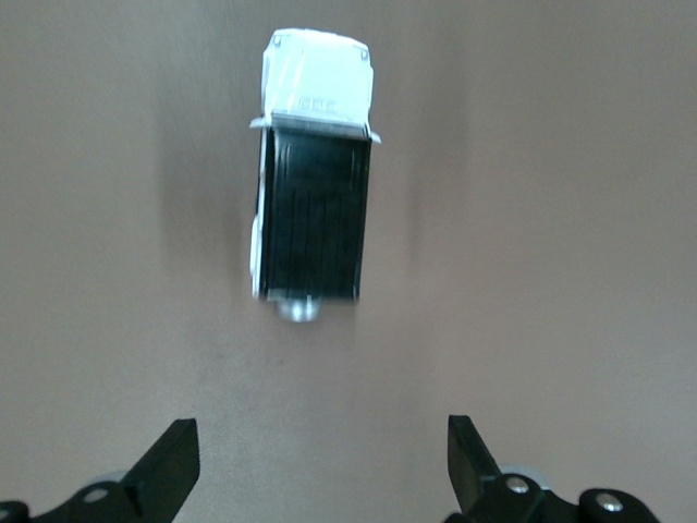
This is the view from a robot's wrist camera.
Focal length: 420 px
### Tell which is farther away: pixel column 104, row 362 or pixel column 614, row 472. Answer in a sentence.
Between pixel column 104, row 362 and pixel column 614, row 472, the object deeper in the scene is pixel column 614, row 472.

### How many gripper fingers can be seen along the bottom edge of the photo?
There are two gripper fingers in view.

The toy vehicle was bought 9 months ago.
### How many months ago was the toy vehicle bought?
The toy vehicle was bought 9 months ago.

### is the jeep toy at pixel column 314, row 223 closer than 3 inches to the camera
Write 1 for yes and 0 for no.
0

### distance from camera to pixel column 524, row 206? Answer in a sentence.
Pixel column 524, row 206 sits 9.5 inches from the camera.

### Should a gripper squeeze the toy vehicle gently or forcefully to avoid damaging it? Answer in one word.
Gently

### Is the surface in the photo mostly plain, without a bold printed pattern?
Yes, it's plain.

